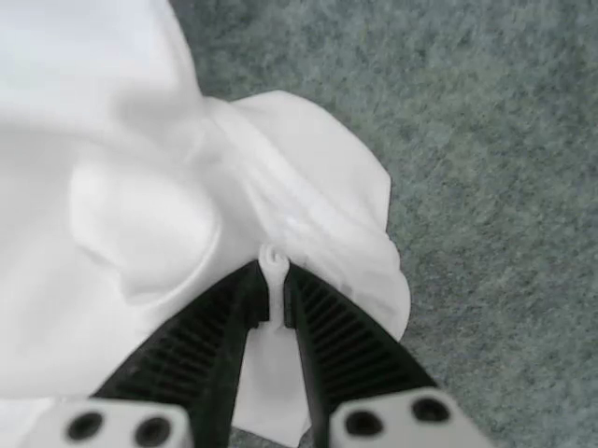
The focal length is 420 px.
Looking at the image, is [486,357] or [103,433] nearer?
[103,433]

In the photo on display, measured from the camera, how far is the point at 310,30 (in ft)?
0.34

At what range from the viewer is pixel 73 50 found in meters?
0.10

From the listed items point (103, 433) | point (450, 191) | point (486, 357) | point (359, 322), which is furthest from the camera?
point (486, 357)

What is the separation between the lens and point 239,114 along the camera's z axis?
105 mm

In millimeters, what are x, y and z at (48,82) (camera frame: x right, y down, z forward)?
(-56, -31, 97)

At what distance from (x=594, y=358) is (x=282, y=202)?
0.430ft

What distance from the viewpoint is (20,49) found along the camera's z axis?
0.311 ft

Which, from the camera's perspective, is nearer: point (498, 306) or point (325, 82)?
point (325, 82)

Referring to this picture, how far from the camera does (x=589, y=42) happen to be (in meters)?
0.11

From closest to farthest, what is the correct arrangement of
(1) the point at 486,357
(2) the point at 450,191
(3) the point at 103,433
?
1. (3) the point at 103,433
2. (2) the point at 450,191
3. (1) the point at 486,357

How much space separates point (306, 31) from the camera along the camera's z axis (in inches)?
4.02

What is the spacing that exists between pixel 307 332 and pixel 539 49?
9.4 centimetres

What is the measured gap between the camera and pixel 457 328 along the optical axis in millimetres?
140

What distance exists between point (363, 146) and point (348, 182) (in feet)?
0.04

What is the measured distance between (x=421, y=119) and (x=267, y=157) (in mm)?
43

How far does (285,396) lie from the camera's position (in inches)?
5.40

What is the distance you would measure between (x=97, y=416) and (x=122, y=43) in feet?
0.25

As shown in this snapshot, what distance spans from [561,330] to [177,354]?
130 mm

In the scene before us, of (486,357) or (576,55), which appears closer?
(576,55)

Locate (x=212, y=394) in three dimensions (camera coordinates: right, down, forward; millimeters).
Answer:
(-16, 34, 84)

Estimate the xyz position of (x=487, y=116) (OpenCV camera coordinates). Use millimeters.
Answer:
(52, -28, 115)

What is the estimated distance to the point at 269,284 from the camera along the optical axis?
0.402ft
